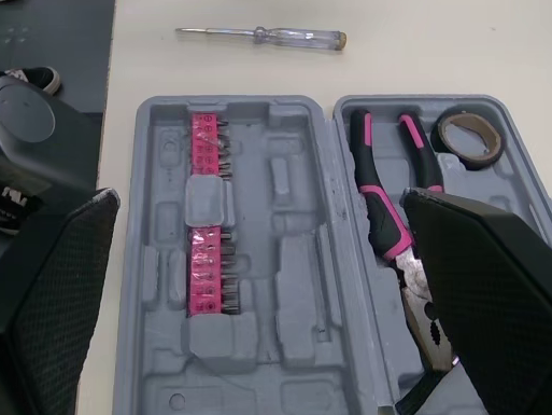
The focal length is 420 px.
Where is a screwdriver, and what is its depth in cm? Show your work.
Pixel: (292, 37)
Opposite edges: (176, 29), (345, 41)
Span in the image = √((345 − 176)² + (41 − 29)²) = 169 px
Physical span ≈ 13.4 cm
Depth = focal length × physical span / span in the image = 420 × 13.4 / 169 = 33.3 cm
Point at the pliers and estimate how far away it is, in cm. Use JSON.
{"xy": [391, 238], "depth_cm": 23.4}
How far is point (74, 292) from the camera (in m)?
0.074
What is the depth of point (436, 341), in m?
0.210
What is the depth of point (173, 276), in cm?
22.2
